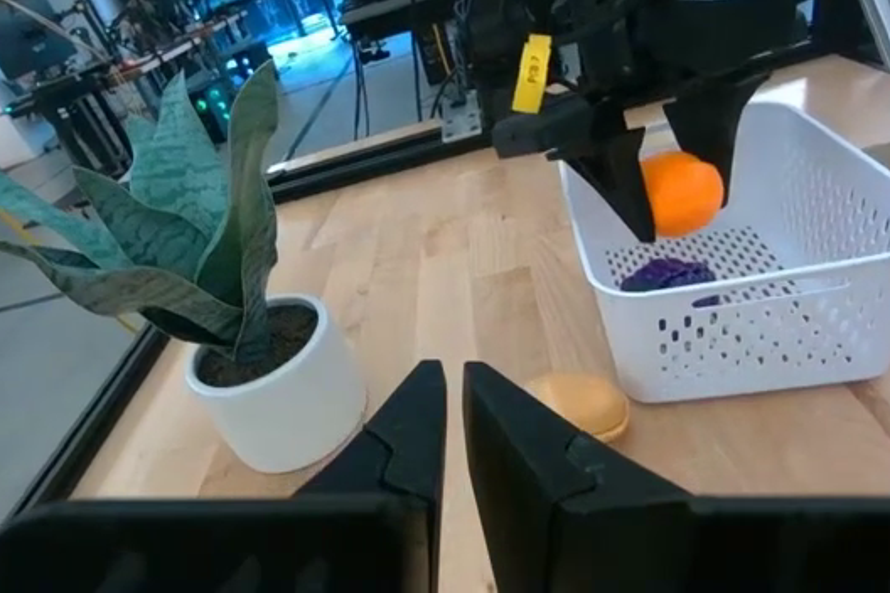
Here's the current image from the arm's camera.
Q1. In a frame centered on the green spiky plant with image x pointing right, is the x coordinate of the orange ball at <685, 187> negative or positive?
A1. positive

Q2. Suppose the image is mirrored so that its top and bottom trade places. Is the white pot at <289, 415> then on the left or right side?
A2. left

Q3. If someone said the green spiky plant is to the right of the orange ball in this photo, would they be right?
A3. no

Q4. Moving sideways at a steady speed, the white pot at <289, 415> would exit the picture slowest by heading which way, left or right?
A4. right

